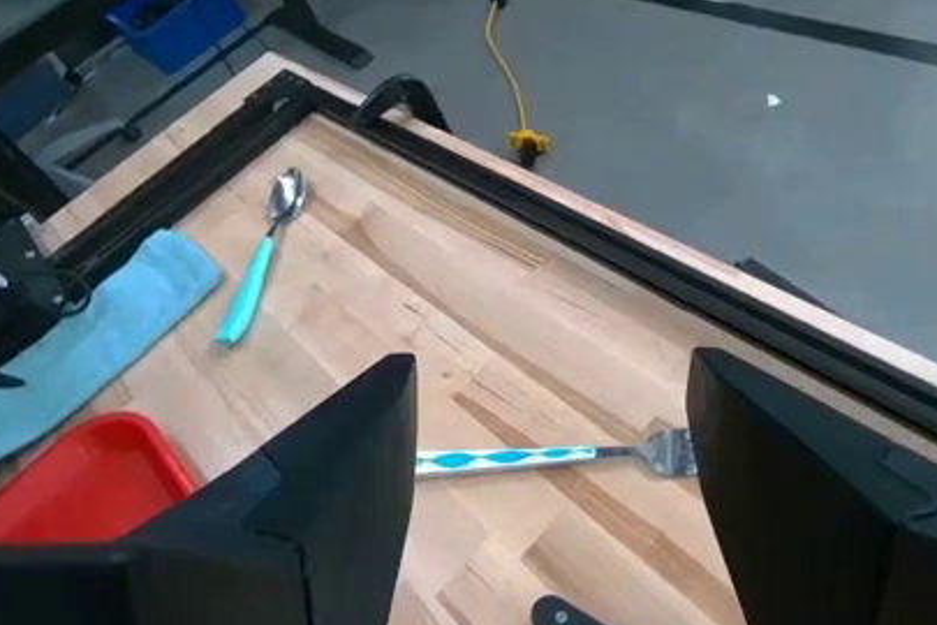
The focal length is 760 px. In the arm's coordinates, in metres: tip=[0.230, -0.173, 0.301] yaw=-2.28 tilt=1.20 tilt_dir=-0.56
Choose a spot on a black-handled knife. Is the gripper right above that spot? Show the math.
Black-handled knife: at (561, 621)
Spot straight below the gripper: below the picture
Offset right in the picture ≈ -0.080 m
Offset up in the picture ≈ 0.083 m
Picture right, in the arm's axes = (cos(yaw), sin(yaw)) = (cos(-2.28), sin(-2.28)) = (-0.651, -0.759)
Picture up, in the arm's axes = (-sin(yaw), cos(yaw)) = (0.759, -0.651)
Move = offset right × picture right + offset up × picture up = -0.080 × (-0.651, -0.759) + 0.083 × (0.759, -0.651) = (0.115, 0.007) m
Target = tip + move = (0.230, -0.173) + (0.115, 0.007) = (0.345, -0.166) m
Distance to move = √(0.115² + 0.007²) = 0.115 m
Lined up (within 0.02 m)? 0.115 ≥ 0.02, so no
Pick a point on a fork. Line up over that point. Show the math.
Fork: at (667, 454)
Spot straight below the gripper: below the picture
Offset right in the picture ≈ -0.011 m
Offset up in the picture ≈ 0.163 m
Picture right, in the arm's axes = (cos(yaw), sin(yaw)) = (cos(-2.28), sin(-2.28)) = (-0.651, -0.759)
Picture up, in the arm's axes = (-sin(yaw), cos(yaw)) = (0.759, -0.651)
Move = offset right × picture right + offset up × picture up = -0.011 × (-0.651, -0.759) + 0.163 × (0.759, -0.651) = (0.131, -0.098) m
Target = tip + move = (0.230, -0.173) + (0.131, -0.098) = (0.361, -0.271) m
Distance to move = √(0.131² + (-0.098)²) = 0.164 m
Lined up already (within 0.02 m)? 0.164 ≥ 0.02, so no
